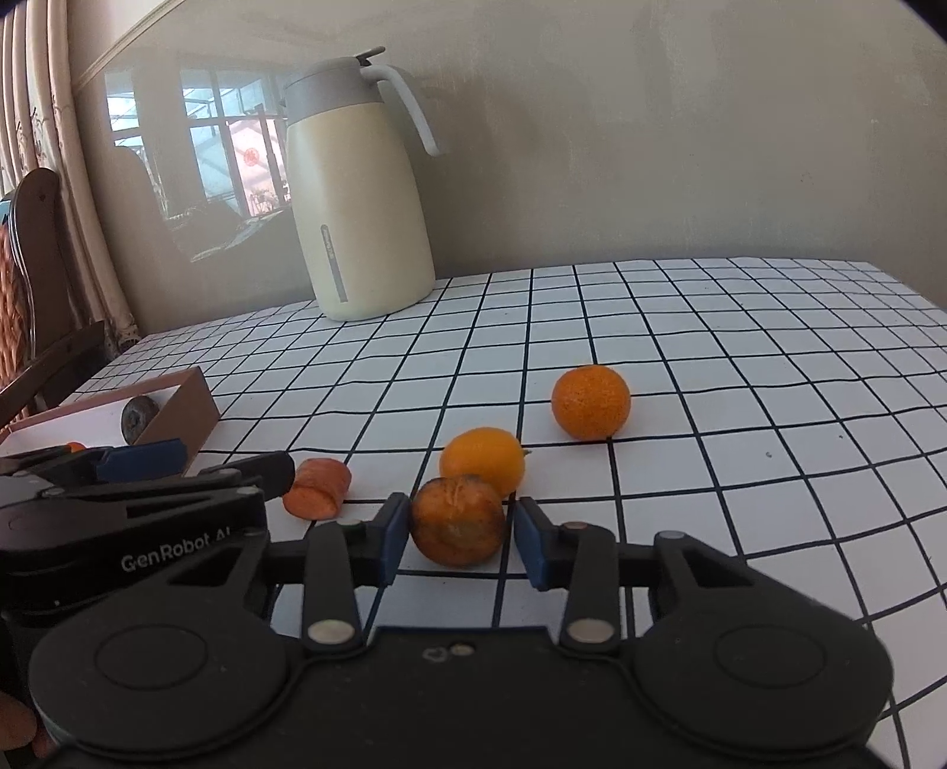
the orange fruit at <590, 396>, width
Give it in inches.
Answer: 1.5 inches.
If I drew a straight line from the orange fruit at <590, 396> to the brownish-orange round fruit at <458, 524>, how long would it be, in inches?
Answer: 3.9 inches.
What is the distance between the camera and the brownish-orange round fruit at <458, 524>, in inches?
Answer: 5.5 inches.
